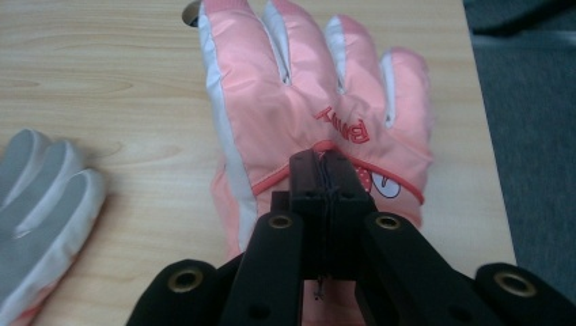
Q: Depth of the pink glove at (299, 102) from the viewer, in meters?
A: It's roughly 0.130 meters from the lens.
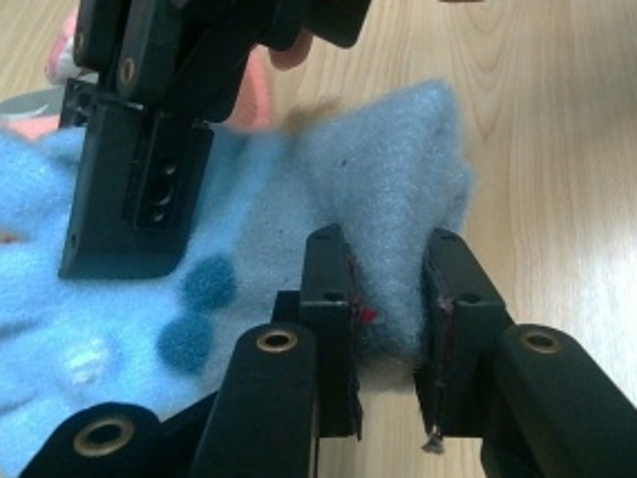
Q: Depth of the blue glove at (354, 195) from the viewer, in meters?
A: It's roughly 0.100 meters from the lens.
